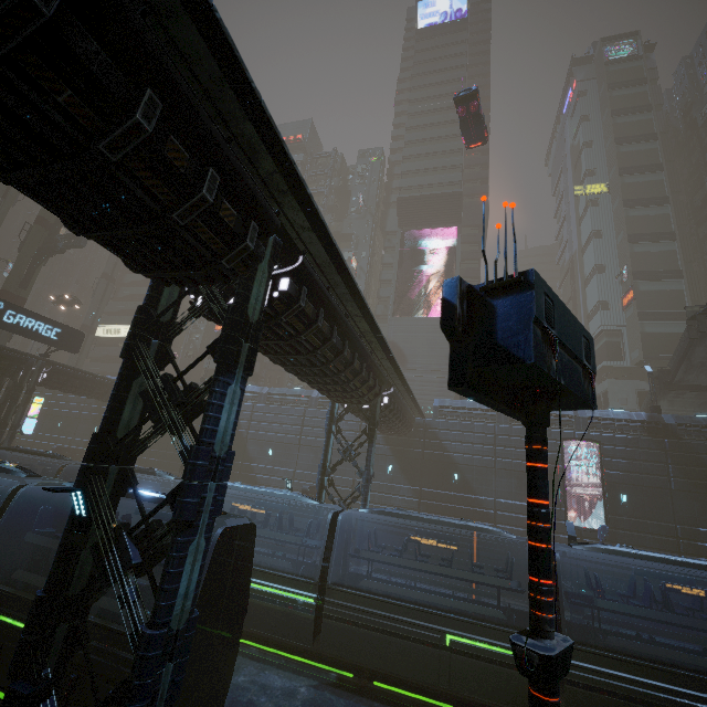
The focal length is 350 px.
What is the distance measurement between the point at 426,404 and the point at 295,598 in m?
31.8

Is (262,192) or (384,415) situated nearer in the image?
(262,192)

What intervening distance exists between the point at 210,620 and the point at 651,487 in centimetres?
3119

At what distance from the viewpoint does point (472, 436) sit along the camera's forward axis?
30.7 metres

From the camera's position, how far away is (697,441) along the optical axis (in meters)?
26.7

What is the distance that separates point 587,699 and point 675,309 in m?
50.6

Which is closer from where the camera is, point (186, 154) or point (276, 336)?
point (186, 154)

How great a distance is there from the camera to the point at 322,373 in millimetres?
14305

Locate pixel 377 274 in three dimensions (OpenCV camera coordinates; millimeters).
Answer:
(4556, -15152, 67812)

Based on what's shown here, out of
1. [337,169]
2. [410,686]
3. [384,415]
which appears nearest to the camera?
[410,686]

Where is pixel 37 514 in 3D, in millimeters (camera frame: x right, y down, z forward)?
(-10982, 5577, 12266)

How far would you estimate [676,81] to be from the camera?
6738 cm

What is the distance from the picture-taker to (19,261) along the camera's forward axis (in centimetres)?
3656

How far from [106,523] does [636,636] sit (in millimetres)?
17402

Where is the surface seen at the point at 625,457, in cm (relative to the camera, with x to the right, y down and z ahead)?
(2097, 804, 2722)

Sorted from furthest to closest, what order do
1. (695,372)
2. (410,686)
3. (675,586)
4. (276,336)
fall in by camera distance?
1. (695,372)
2. (410,686)
3. (675,586)
4. (276,336)

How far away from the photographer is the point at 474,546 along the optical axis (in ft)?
54.8

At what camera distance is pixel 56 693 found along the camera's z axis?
683 centimetres

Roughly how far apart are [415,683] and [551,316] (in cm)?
1508

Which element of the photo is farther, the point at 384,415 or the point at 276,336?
the point at 384,415

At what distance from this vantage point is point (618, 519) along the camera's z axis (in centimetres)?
2609

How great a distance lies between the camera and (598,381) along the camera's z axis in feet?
167

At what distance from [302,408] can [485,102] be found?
209 ft
